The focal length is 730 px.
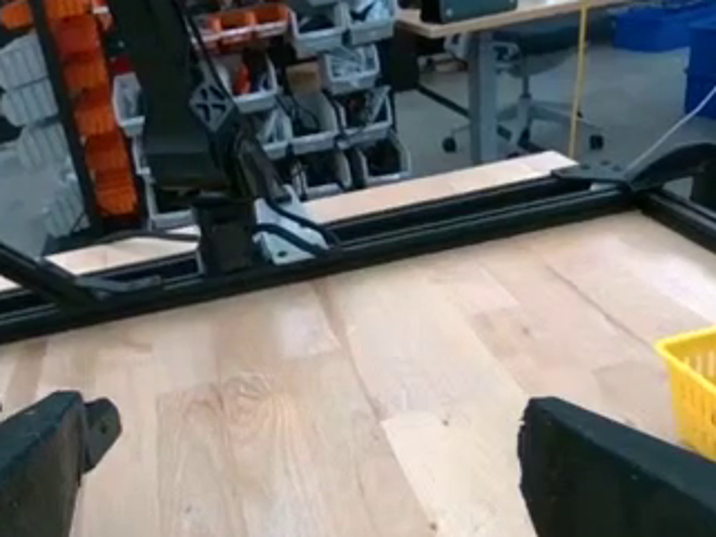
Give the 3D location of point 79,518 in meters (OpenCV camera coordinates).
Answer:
(-0.163, 0.147, 0.393)

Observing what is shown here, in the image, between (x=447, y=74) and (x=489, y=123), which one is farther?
(x=447, y=74)

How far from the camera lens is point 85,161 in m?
2.442

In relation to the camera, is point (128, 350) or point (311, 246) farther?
point (311, 246)

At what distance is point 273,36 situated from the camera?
2112 mm

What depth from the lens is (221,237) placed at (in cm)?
61.8

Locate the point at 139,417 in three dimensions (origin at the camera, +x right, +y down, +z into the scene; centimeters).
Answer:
(-15.1, 10.3, 47.4)

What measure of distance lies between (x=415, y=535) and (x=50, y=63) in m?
2.338

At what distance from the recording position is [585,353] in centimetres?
50.6

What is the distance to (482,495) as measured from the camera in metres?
0.395

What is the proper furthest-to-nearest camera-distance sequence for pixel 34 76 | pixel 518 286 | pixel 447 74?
1. pixel 447 74
2. pixel 34 76
3. pixel 518 286

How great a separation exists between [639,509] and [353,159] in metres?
2.306

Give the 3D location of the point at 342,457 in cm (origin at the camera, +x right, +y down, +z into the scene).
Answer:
(-1.1, 11.3, 42.7)

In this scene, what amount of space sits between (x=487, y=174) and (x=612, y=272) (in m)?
0.227

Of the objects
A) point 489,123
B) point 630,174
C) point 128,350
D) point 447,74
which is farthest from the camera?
point 447,74

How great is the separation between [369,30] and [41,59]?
1.113 metres

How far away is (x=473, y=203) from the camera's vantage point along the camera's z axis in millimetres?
712

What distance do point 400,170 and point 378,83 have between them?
0.313 m

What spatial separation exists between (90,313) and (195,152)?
0.560 feet

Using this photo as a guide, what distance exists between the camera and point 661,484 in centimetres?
8.0

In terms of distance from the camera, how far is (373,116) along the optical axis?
90.94 inches

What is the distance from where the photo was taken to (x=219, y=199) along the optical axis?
1.991 feet
